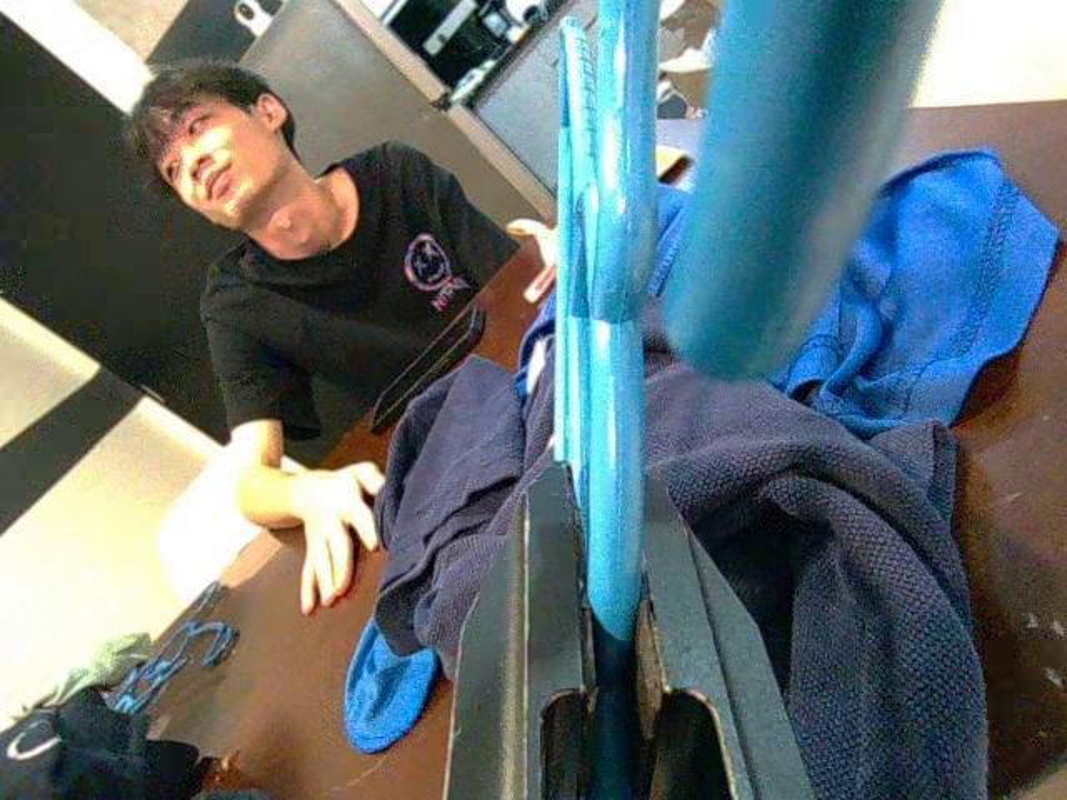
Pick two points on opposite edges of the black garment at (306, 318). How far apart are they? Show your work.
Real span ≈ 43.5 cm
Opposite edges: (222, 385), (462, 195)
Span in the image = √((462 - 222)² + (385 - 195)²) = 306 px
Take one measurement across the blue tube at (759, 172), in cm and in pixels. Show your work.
Real span ≈ 1.8 cm
Opposite edges: (699, 158), (871, 198)
Span in the image = √((871 - 699)² + (198 - 158)²) = 177 px
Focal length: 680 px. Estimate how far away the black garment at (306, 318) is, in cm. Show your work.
Distance from the camera = focal length · real span / span in the image = 680 · 43.5 / 306 = 96.7 cm
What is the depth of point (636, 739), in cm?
7.3
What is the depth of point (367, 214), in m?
0.94
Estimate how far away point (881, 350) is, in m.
0.24
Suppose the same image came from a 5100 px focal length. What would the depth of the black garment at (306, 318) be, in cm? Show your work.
Distance from the camera = focal length · real span / span in the image = 5100 · 43.5 / 306 = 725.0 cm
